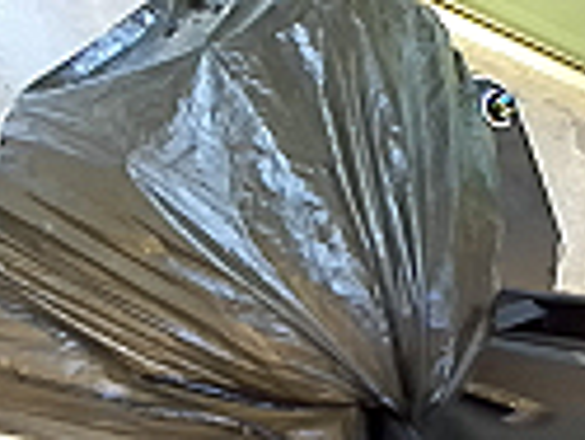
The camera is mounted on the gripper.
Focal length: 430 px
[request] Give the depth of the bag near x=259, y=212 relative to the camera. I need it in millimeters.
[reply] 129 mm
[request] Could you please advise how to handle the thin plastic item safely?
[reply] Grip the gathered part gently, without tearing it.
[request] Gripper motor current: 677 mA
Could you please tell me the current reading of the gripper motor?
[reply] The gripper motor current is 677 mA.
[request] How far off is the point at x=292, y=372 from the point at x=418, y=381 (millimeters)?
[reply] 35 mm
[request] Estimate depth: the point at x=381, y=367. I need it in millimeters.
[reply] 114 mm
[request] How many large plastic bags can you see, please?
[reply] Just one.
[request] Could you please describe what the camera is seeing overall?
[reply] A shiny, dark plastic bag fills most of the view, with its folds gathering together near the bottom. Dark parts, probably belonging to the gripper, are visible at the lower right. Behind them is a pale surface, with a greenish area in the upper right corner.
